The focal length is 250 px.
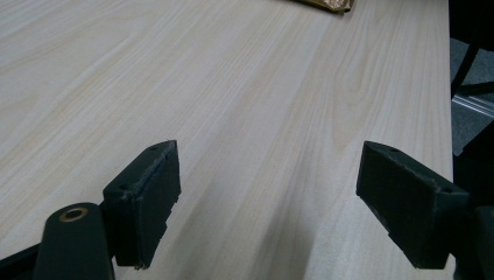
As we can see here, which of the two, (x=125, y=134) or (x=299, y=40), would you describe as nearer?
(x=125, y=134)

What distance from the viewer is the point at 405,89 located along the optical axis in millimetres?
188

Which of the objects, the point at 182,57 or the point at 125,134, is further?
the point at 182,57

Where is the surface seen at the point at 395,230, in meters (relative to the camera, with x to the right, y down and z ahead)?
(0.045, 0.028, 0.077)

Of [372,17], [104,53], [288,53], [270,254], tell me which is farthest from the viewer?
[372,17]

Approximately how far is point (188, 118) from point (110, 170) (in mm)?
50

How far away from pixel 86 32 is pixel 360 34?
215mm

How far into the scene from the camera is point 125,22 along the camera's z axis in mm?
187

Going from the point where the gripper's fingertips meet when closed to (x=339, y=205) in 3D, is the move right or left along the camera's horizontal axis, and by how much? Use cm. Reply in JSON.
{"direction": "right", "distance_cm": 3.9}

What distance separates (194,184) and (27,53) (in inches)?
5.51

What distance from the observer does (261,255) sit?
11.6 cm

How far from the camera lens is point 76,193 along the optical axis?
0.119 m

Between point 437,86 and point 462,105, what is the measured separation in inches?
52.80

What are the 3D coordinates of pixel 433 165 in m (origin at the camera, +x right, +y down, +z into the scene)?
(0.115, 0.015, 0.155)

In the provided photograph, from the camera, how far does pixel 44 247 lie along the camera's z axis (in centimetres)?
5.2

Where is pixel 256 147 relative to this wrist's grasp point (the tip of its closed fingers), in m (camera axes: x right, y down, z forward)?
(-0.004, -0.003, 0.032)

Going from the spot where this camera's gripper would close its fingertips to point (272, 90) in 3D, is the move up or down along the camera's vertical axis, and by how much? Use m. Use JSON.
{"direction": "up", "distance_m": 0.041}

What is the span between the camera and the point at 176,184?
0.297ft

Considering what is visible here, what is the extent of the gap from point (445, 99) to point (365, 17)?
4.07 inches

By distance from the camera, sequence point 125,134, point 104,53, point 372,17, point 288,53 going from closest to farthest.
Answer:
point 125,134 → point 104,53 → point 288,53 → point 372,17

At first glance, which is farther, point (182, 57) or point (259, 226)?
point (182, 57)

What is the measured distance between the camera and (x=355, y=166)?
5.81 inches

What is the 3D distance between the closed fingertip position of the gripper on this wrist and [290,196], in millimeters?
32

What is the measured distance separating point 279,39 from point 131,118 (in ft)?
0.415

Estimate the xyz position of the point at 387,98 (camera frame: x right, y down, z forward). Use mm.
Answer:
(101, -30, 180)

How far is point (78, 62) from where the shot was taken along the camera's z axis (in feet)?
0.528

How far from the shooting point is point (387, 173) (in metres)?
0.080
